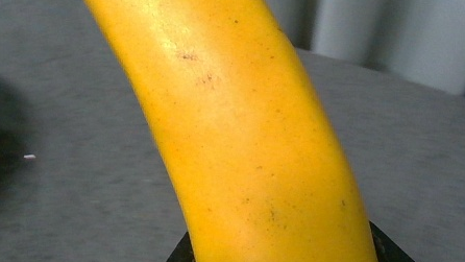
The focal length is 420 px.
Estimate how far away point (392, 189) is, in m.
0.313
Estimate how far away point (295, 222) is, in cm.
7.0
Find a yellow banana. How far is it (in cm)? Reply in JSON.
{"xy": [233, 135], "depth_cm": 7.3}
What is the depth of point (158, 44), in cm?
7.8
